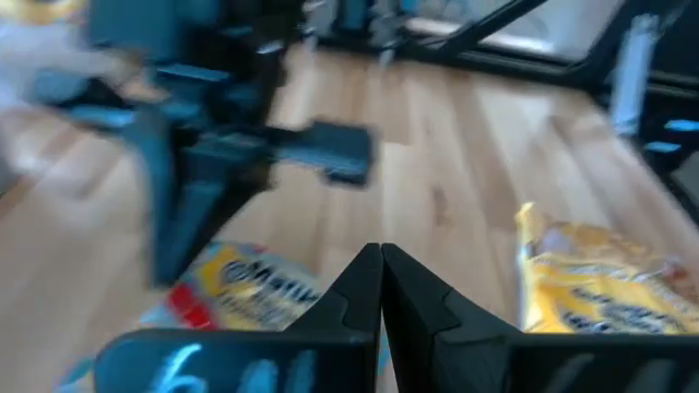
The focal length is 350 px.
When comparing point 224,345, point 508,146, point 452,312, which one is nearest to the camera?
point 224,345

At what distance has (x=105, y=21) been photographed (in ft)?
0.418

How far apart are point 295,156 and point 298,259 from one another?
106 millimetres

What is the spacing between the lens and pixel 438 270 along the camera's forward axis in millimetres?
266

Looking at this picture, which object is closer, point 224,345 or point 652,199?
point 224,345

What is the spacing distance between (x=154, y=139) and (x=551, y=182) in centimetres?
35.7

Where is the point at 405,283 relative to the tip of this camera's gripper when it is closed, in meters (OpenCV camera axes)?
(0.002, -0.001, -0.031)

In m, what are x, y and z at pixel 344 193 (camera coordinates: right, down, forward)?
(-0.006, -0.005, 0.306)

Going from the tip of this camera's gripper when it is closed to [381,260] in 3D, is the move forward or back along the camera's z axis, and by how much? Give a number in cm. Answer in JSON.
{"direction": "back", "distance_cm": 1.8}

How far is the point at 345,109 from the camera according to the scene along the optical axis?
1.302 feet

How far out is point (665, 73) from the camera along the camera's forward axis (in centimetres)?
55.6

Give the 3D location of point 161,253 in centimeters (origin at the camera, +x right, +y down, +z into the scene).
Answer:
(-9.5, 2.7, 17.4)

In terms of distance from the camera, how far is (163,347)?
1.36 inches

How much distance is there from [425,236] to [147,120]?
0.684 feet

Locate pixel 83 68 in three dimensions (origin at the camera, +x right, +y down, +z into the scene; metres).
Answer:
(-0.238, -0.117, 0.311)

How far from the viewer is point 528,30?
592 millimetres

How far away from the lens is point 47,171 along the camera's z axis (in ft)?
0.893

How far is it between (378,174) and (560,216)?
175 mm

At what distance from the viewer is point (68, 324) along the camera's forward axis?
200 millimetres

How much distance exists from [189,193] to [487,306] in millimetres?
208

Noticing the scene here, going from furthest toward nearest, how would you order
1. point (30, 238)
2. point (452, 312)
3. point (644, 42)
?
point (644, 42) → point (30, 238) → point (452, 312)

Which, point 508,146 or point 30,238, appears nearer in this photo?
point 30,238

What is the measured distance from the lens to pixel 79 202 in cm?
25.7

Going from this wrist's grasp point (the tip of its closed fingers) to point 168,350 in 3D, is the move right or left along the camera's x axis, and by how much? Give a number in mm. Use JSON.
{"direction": "left", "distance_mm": 28}

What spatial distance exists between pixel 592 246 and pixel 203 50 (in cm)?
28.3

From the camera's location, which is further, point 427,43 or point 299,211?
point 427,43

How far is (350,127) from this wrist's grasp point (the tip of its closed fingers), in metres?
0.080
